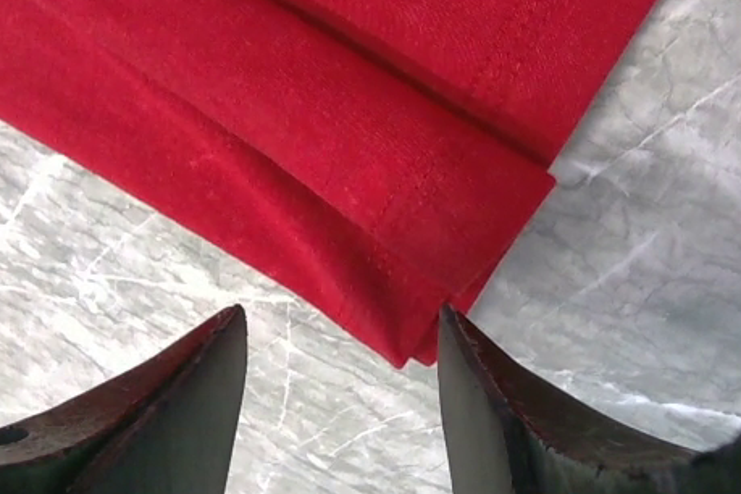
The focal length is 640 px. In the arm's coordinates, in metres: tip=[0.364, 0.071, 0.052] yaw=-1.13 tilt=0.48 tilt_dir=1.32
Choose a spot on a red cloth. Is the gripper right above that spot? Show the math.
Red cloth: pixel (343, 84)
Where the gripper would land: (388, 249)
Gap right in the image ≈ -0.012 m
Gap up in the image ≈ 0.045 m
Image right, in the arm's axes = (cos(yaw), sin(yaw)) = (cos(-1.13), sin(-1.13)) = (0.427, -0.904)
Image up, in the arm's axes = (-sin(yaw), cos(yaw)) = (0.904, 0.427)
Move = gap right × image right + gap up × image up = -0.012 × (0.427, -0.904) + 0.045 × (0.904, 0.427) = (0.036, 0.030) m
Target = tip + move = (0.364, 0.071) + (0.036, 0.030) = (0.400, 0.101) m
Distance to move = √(0.036² + 0.030²) = 0.047 m
Lined up (within 0.02 m)? 0.047 ≥ 0.02, so no
